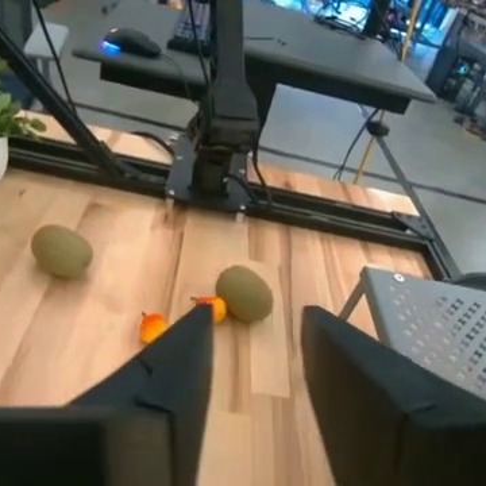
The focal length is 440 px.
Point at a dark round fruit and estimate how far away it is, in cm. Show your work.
Position in the image: (61, 250)
Opposite edges: (31, 239), (90, 264)
Span in pixels = √((90 - 31)² + (264 - 239)²) = 64 px
Actual span ≈ 6.9 cm
Depth = focal length · actual span / span in pixels = 440 · 6.9 / 64 = 47.4 cm
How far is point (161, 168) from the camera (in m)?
0.702
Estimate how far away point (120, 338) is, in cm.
45.7
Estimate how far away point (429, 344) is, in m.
0.331
